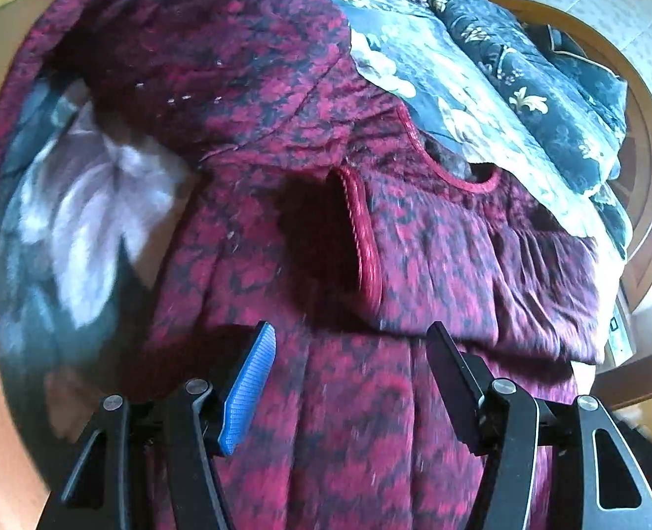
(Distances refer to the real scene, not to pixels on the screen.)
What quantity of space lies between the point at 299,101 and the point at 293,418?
18.1 cm

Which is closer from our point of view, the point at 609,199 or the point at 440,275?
the point at 440,275

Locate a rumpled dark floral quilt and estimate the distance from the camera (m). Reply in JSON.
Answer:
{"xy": [524, 71], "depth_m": 0.677}

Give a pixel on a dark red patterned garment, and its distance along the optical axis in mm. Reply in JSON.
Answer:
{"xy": [342, 416], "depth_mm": 120}

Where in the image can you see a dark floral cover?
(75, 219)

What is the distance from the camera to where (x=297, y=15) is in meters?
0.153

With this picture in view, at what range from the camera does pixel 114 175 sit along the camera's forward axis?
0.139 meters

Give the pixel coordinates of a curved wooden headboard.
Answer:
(643, 179)

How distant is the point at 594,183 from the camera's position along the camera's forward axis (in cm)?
62.6

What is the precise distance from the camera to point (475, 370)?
3.20 inches

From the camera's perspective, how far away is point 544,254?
0.793 ft

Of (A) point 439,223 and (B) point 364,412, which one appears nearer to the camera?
(B) point 364,412

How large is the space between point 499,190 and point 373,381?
285 mm

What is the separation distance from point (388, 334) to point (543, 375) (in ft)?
0.578

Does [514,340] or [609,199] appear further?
[609,199]

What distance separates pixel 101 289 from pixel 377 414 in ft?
0.466

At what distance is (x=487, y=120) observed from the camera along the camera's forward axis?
1.688 ft

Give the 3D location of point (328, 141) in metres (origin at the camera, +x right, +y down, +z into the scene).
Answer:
(0.001, -0.087, 0.204)

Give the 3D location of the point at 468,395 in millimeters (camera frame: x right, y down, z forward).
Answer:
(39, 37, 73)

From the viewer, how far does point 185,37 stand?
0.134m

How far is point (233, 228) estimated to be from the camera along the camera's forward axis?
0.472 feet
